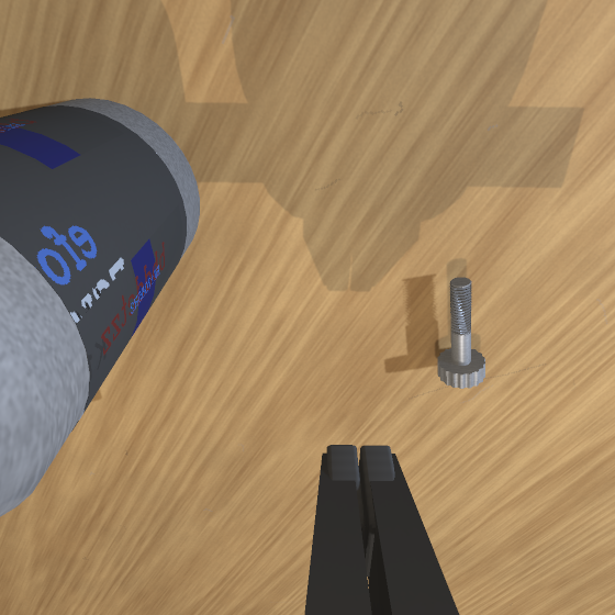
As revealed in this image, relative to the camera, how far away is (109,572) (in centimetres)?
22.4

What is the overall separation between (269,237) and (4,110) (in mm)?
75

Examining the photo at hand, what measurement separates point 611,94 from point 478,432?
4.48 inches

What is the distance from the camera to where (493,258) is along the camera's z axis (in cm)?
13.5

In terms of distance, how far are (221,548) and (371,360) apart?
124 millimetres

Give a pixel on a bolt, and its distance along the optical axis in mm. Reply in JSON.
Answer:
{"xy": [461, 358], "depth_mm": 141}

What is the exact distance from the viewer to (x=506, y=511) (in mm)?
192

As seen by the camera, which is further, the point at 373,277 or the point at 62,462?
the point at 62,462

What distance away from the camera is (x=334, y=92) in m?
0.114

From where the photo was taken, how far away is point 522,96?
0.372ft

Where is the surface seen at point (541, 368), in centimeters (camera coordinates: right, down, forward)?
(7.8, 2.0, 15.5)

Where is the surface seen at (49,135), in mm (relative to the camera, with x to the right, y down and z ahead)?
(-46, -31, 83)

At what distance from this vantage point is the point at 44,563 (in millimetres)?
222

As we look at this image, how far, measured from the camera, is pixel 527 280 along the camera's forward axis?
139mm

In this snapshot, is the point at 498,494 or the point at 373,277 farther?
the point at 498,494

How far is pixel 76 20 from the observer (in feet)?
0.355

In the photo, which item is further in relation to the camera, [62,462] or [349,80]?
[62,462]

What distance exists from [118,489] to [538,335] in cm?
17.2
